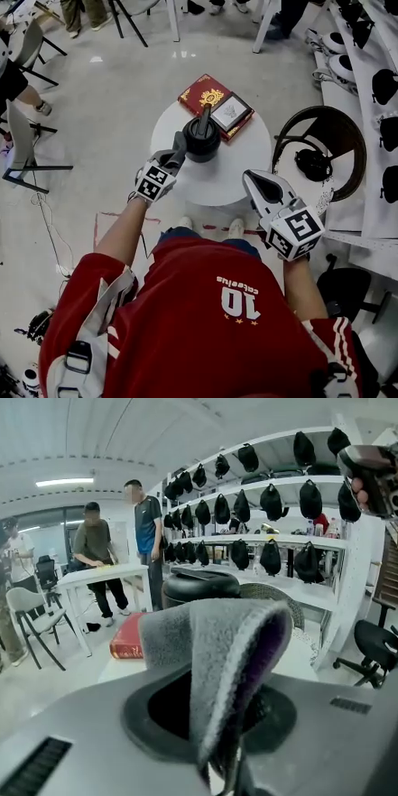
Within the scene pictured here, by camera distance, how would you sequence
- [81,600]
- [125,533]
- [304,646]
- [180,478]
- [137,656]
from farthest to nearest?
[125,533], [81,600], [180,478], [304,646], [137,656]

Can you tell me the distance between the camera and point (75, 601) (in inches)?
51.00

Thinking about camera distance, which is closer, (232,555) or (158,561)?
(232,555)

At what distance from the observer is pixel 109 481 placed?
2617mm

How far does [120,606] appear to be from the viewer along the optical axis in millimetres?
1918

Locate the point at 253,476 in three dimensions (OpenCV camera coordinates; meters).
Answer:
(0.509, -1.131, 0.957)

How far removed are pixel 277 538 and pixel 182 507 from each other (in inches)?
46.70

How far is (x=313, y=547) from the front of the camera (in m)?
0.690

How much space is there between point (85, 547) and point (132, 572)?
894mm

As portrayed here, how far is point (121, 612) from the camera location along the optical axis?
2002 millimetres

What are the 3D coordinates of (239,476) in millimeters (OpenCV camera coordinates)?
(515, -1546, 1360)

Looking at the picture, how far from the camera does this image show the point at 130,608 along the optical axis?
2.208 metres

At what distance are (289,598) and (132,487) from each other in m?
1.904

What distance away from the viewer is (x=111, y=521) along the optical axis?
3.405 m

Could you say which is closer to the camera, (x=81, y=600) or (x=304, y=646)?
(x=304, y=646)

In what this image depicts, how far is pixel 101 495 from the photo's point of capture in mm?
3126

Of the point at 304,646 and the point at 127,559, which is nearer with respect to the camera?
the point at 304,646

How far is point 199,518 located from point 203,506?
0.408ft

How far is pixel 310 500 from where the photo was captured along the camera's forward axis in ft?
1.851

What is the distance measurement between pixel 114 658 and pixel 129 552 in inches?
177.92

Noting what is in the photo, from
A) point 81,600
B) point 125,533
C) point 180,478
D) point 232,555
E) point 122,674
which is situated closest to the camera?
point 122,674

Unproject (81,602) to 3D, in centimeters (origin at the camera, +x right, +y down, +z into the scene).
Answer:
(-246.4, 12.4, 235.9)

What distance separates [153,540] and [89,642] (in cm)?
142.4
